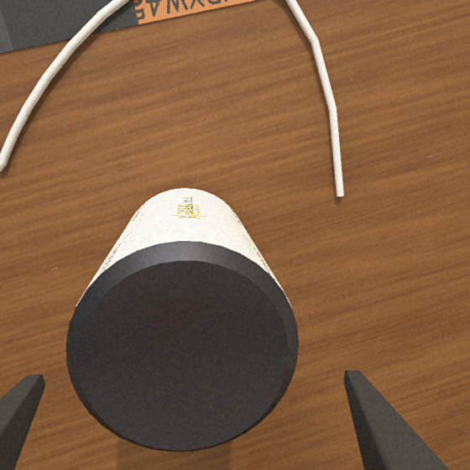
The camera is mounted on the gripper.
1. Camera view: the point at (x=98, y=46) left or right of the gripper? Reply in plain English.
Pretty sure it's left.
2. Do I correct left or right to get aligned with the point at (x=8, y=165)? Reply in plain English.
Looks like left.
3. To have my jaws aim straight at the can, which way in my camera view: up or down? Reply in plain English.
Move the hand up.
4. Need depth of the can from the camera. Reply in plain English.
11.4 centimeters.
